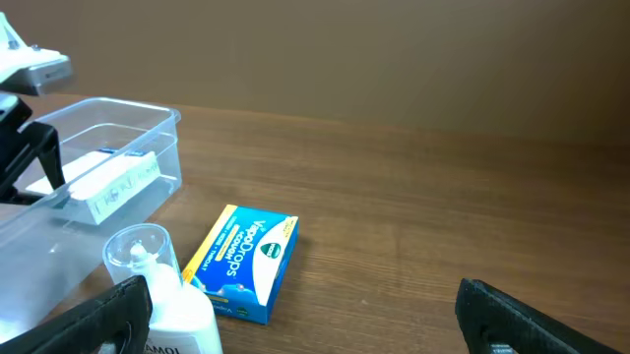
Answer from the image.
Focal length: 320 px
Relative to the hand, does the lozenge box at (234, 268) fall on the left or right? left
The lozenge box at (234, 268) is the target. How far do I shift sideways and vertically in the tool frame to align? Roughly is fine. 3 in left, then 5 in down
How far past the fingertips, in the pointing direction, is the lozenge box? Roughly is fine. ~6 in
